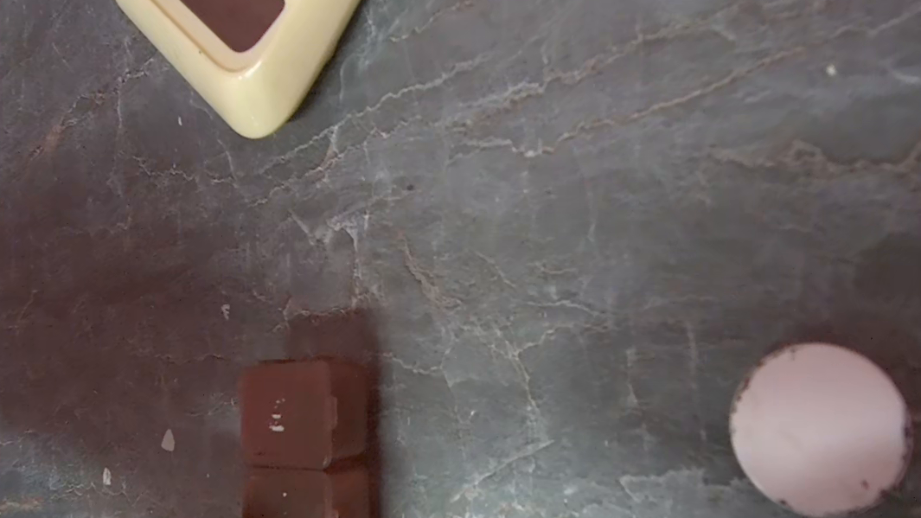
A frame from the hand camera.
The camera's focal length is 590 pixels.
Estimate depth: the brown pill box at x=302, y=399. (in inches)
I'd say 6.5 in.

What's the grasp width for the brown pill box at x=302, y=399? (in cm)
About 4.0 cm, judging by the image.

